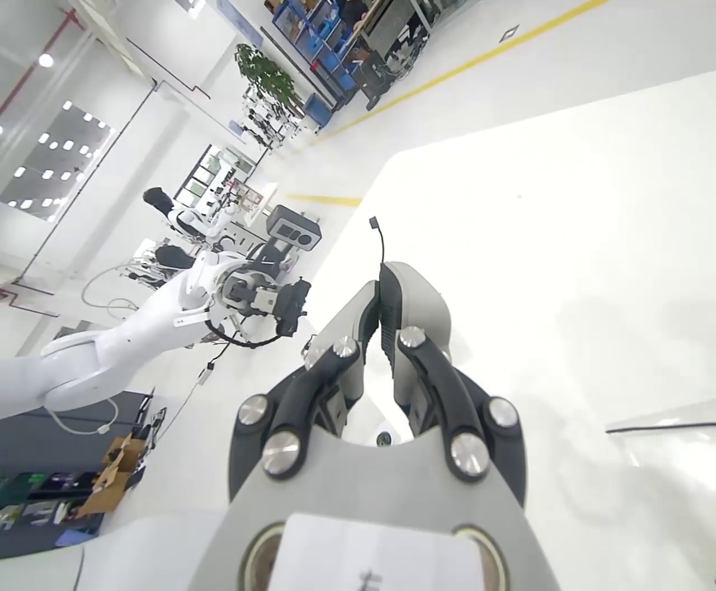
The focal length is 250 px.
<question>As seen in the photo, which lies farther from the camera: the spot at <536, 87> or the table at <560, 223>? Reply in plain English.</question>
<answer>The spot at <536, 87> is deeper.</answer>
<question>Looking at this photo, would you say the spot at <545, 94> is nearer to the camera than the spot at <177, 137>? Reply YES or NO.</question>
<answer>YES</answer>
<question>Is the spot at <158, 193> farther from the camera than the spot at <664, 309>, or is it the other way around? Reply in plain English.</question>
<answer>The spot at <158, 193> is further.</answer>
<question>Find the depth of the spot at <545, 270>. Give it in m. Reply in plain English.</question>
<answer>About 0.33 m.</answer>
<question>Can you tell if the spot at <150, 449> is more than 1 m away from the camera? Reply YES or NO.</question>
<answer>YES</answer>
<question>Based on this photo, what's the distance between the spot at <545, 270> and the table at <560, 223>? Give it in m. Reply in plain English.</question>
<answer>About 0.07 m apart.</answer>
